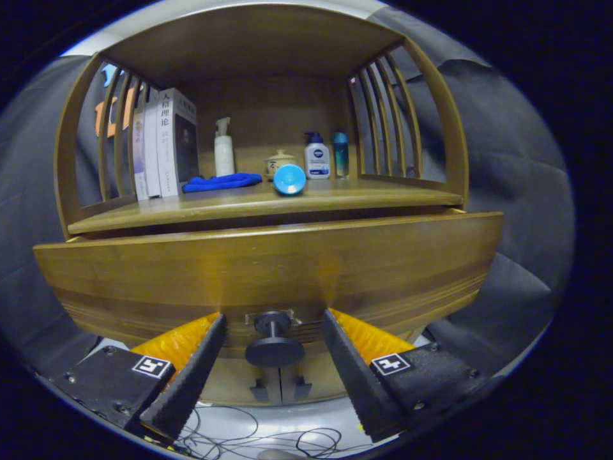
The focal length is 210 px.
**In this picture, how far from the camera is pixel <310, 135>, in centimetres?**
50.7 centimetres

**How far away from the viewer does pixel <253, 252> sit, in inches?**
4.5 inches

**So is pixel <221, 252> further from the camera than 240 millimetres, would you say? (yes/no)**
no

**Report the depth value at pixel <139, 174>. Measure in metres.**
0.300 metres

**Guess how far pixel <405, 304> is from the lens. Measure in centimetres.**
16.3 centimetres

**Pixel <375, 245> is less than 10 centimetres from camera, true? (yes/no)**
no

